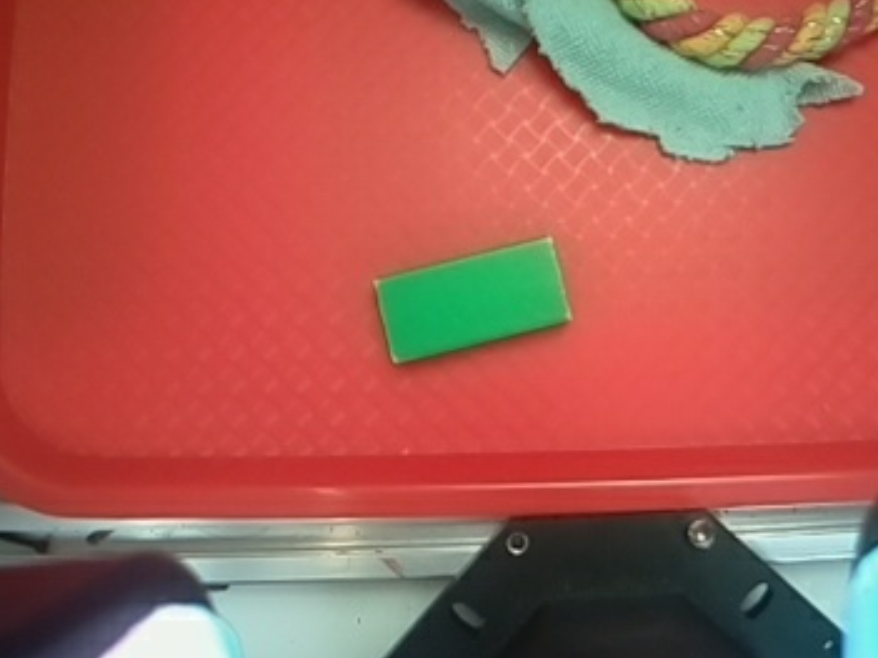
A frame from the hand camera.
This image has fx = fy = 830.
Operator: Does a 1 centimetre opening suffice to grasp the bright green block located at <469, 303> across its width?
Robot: No.
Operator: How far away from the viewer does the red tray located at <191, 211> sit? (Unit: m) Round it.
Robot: Maybe 0.27 metres.
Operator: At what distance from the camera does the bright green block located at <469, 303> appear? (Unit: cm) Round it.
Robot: Roughly 27 centimetres.
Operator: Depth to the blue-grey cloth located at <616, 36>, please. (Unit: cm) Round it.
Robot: 26 centimetres from the camera.
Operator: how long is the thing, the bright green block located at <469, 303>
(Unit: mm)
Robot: I'd say 61 millimetres.
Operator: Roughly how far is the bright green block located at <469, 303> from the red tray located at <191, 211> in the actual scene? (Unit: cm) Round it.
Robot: It's about 10 centimetres.
